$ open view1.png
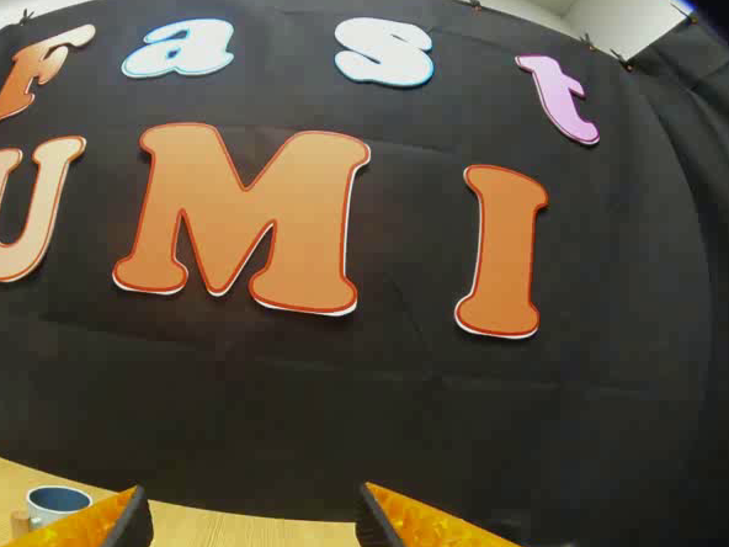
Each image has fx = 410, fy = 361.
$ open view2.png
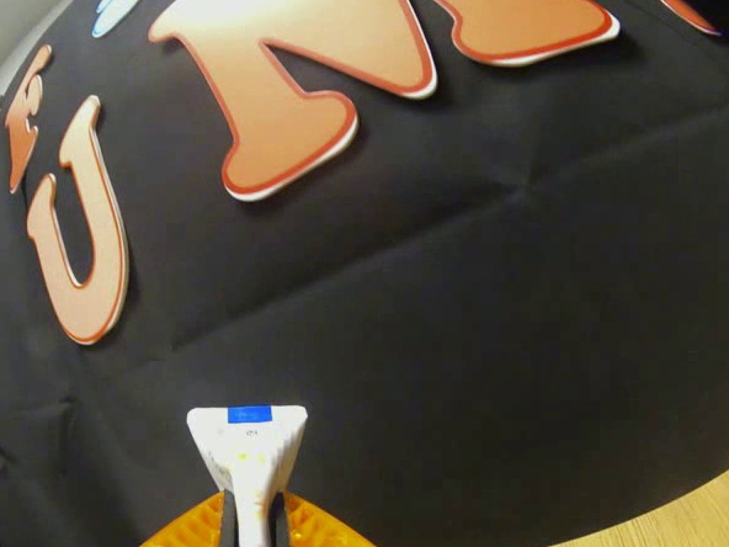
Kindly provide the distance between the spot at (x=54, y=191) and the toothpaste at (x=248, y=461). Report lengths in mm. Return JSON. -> {"estimate_mm": 514}
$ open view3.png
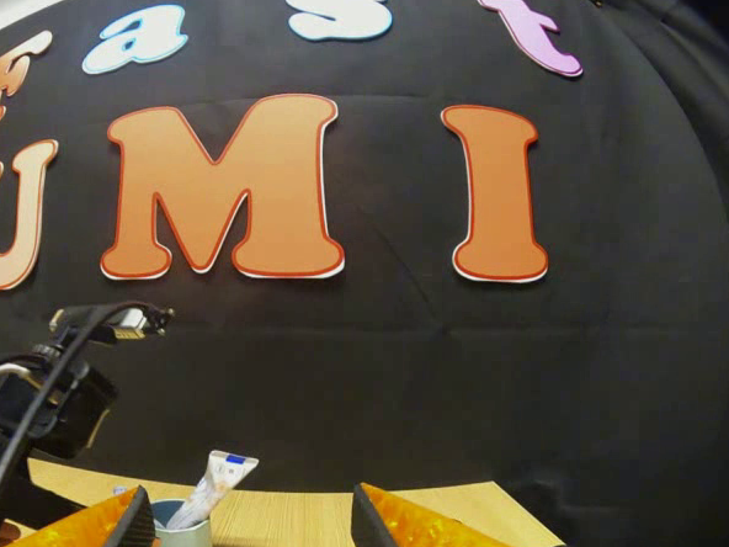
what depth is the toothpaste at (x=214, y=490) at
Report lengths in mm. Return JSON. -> {"estimate_mm": 283}
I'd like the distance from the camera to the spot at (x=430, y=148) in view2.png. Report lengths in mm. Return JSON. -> {"estimate_mm": 226}
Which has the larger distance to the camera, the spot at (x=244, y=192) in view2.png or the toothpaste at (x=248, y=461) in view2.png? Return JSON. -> {"estimate": "spot at (x=244, y=192) in view2.png"}
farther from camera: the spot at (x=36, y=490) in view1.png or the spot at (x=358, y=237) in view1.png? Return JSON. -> {"estimate": "spot at (x=358, y=237) in view1.png"}
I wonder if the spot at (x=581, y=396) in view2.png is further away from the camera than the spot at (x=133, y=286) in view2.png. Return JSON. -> {"estimate": false}
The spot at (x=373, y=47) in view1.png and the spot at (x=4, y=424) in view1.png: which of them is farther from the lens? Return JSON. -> {"estimate": "spot at (x=373, y=47) in view1.png"}
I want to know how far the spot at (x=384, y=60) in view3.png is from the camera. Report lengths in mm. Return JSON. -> {"estimate_mm": 550}
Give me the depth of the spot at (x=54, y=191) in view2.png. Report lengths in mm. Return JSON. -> {"estimate_mm": 409}
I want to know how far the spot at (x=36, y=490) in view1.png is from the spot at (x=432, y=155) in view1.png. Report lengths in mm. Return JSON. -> {"estimate_mm": 714}
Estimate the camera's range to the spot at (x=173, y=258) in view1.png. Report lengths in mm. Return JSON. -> {"estimate_mm": 499}
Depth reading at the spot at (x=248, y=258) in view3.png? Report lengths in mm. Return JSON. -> {"estimate_mm": 499}
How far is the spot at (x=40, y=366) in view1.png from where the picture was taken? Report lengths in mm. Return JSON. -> {"estimate_mm": 440}
